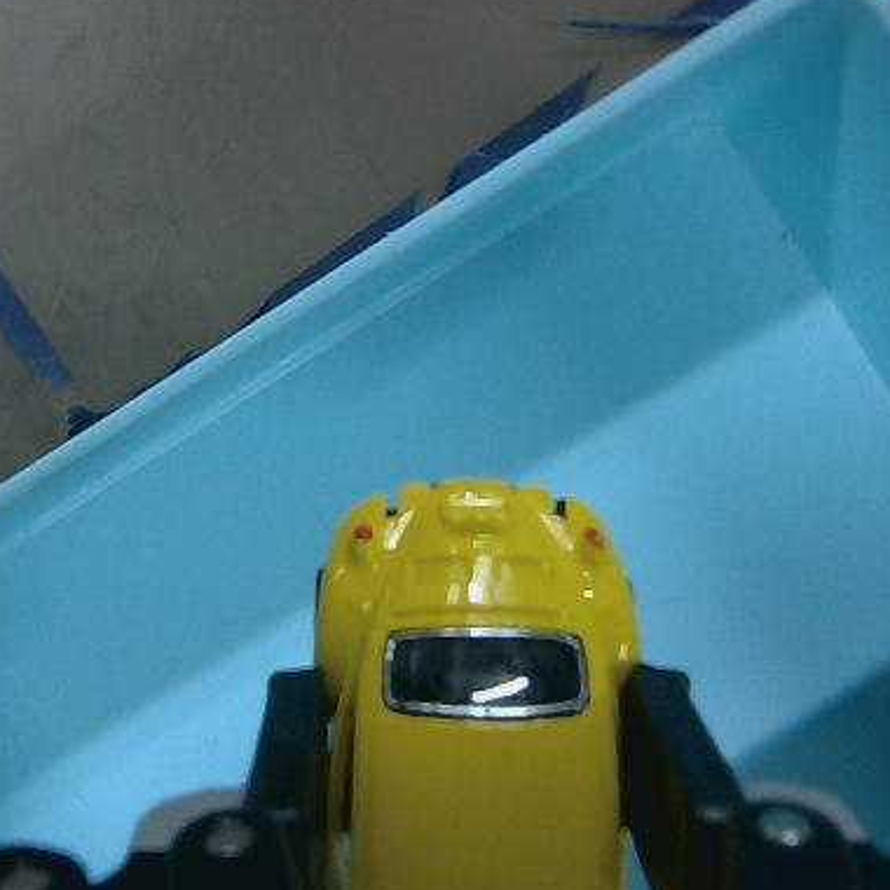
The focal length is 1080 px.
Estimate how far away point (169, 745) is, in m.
0.308
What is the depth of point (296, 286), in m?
0.300
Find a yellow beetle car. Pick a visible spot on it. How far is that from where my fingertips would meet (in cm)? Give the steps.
Where the fingertips would meet: at (476, 741), depth: about 16.0 cm
Yellow beetle car: at (474, 605), depth: about 14.2 cm
Forward = object depth - fingertip depth = 14.2 - 16.0 = -1.8 cm
Right of the fingertips: about -0.1 cm
Down from the fingertips: about -2.4 cm
Distance = sqrt(forward^2 + right^2 + down^2) = sqrt((-1.8)^2 + (-0.1)^2 + (-2.4)^2) = 3.0 cm
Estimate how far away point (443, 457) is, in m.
0.295
